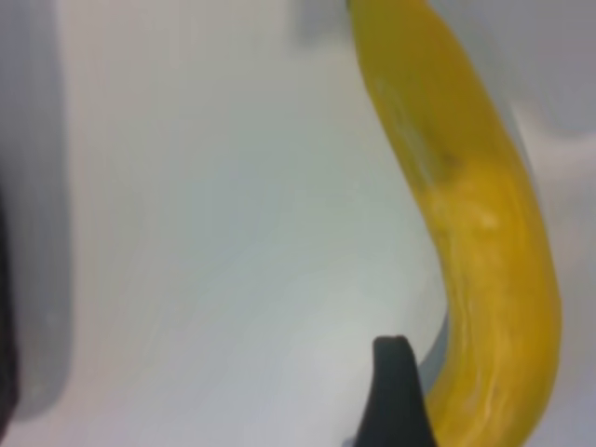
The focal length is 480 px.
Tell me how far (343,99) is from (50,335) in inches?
8.23

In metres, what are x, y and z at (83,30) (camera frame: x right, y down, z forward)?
(-0.114, -0.095, 0.252)

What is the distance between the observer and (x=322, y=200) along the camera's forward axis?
243 millimetres

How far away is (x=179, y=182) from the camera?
0.253 m

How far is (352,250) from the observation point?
0.242 meters

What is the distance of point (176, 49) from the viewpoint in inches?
9.66

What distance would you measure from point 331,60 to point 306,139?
0.131 ft

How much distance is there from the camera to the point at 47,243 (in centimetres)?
26.8

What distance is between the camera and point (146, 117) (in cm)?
25.2

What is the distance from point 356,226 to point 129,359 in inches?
5.76

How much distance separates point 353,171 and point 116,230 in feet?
0.432

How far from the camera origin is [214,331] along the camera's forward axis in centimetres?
25.8

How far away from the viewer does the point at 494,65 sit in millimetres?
215

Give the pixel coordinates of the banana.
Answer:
(466,204)

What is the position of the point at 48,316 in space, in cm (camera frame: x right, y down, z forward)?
(-14.2, 5.8, 27.2)
